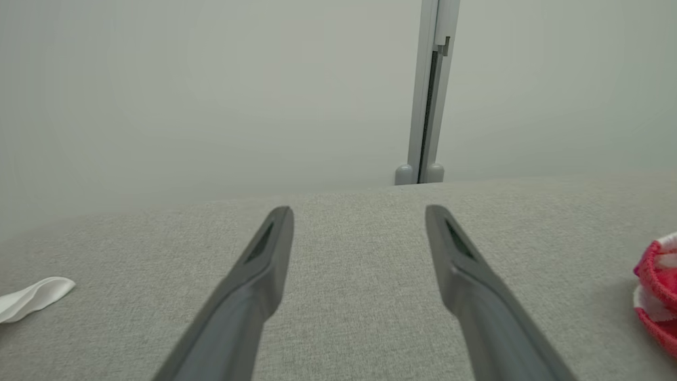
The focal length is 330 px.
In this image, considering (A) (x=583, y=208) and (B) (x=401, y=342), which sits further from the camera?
(A) (x=583, y=208)

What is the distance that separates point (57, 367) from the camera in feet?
0.701

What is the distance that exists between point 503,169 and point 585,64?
0.905 ft

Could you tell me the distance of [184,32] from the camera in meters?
0.580

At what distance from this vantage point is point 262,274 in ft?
0.269

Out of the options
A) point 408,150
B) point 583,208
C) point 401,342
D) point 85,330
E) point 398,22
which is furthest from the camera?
point 408,150

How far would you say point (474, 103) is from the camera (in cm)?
67.9

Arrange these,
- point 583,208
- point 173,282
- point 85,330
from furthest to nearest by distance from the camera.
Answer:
point 583,208, point 173,282, point 85,330

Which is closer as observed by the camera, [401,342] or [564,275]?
[401,342]

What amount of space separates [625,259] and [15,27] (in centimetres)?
88.4

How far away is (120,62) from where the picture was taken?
59.4cm

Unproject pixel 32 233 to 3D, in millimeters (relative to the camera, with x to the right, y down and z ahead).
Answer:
(-332, 47, 375)

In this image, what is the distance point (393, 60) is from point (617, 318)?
543mm

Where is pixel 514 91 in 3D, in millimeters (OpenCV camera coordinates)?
(370, -208, 670)

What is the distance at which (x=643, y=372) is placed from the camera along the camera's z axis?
0.586 ft

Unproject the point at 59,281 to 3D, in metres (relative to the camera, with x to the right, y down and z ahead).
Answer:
(-0.216, 0.071, 0.268)

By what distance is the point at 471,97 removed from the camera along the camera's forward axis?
0.673 metres

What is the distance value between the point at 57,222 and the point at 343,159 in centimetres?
47.8

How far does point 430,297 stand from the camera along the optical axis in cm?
23.9

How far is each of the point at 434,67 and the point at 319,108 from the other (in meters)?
0.245

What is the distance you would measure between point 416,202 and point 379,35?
0.378 metres

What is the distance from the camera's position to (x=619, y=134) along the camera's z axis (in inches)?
29.03

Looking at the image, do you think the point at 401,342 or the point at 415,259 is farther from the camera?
the point at 415,259
